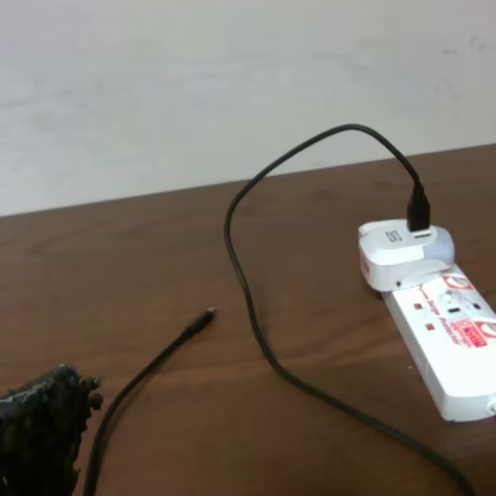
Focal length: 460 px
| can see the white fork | no |
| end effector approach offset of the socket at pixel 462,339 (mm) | 176 |
